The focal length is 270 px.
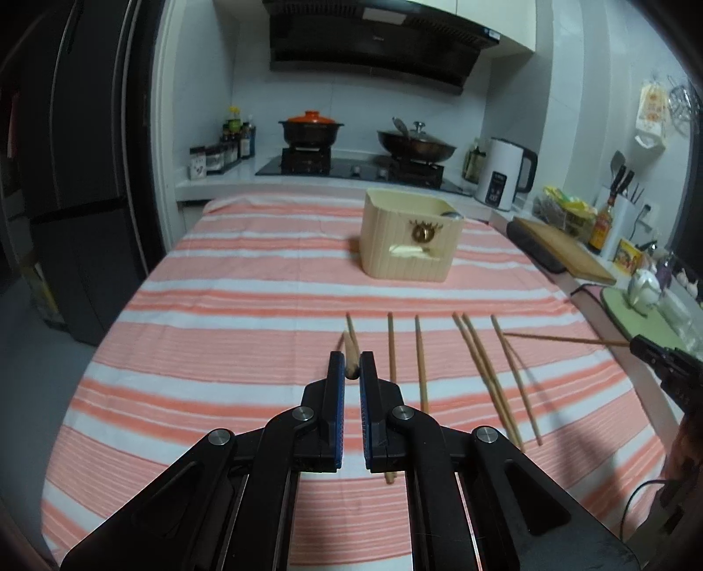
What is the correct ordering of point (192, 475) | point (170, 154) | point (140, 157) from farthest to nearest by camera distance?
point (170, 154) → point (140, 157) → point (192, 475)

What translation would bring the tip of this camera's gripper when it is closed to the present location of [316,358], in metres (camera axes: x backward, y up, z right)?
(-0.177, -0.044, -0.038)

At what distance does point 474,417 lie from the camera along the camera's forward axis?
254 mm

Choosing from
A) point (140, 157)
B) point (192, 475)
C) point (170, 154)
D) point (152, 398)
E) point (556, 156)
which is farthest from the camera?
point (556, 156)

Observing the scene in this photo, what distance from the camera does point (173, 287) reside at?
375 mm

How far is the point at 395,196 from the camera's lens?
19.62 inches

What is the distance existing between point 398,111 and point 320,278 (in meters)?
1.088

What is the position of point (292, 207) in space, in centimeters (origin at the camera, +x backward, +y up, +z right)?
(-68.5, 22.1, -15.0)

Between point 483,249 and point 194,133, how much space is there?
0.981 metres

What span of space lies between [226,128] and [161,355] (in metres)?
1.036

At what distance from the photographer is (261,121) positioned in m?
1.052

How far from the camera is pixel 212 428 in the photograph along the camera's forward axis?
0.215 m

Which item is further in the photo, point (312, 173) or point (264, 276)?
point (312, 173)

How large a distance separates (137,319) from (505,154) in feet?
3.347

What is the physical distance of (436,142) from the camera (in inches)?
32.12

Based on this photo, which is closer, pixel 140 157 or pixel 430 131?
pixel 140 157

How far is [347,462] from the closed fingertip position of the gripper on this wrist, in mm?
144

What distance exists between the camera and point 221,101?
2.793ft

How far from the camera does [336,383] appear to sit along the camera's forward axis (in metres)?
0.096

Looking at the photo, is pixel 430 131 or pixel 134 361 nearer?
pixel 134 361

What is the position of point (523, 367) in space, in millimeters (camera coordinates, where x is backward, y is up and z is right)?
(-317, -110, 249)

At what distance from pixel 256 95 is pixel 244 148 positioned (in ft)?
0.948

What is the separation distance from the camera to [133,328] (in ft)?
0.961

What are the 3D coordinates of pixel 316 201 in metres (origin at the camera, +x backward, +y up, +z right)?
(-0.698, 0.239, -0.087)

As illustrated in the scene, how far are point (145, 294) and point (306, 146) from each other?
778mm

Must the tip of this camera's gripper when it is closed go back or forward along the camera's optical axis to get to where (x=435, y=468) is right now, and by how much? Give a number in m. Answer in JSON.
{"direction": "back", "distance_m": 0.078}

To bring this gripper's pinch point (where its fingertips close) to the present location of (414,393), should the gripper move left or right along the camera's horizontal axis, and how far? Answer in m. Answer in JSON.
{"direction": "right", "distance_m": 0.073}
